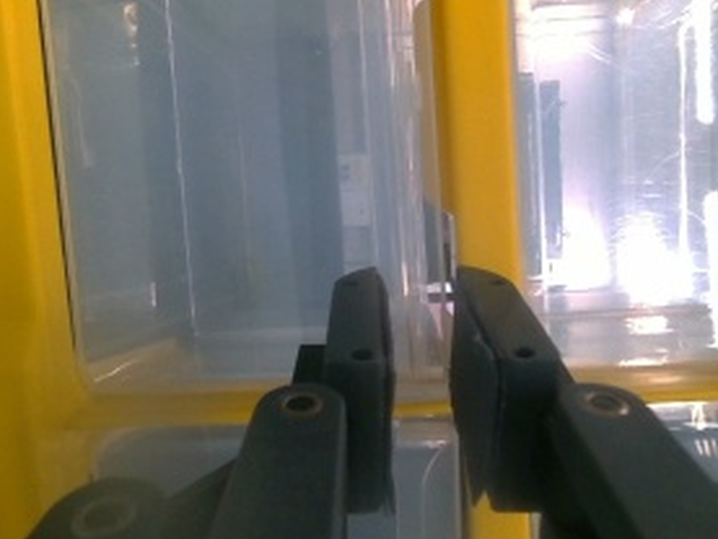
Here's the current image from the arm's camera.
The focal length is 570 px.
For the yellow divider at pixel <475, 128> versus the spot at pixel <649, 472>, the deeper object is the yellow divider at pixel <475, 128>.
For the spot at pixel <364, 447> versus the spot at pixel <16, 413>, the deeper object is the spot at pixel <16, 413>.
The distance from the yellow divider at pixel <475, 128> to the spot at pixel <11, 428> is 11 centimeters.
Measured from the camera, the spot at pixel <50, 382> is 10 centimeters away.
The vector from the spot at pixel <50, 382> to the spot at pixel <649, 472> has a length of 9 centimeters.
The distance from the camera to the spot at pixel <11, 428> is 11 centimeters.
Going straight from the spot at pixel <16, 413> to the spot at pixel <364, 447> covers 8 centimeters.
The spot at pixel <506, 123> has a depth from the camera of 11 centimeters.
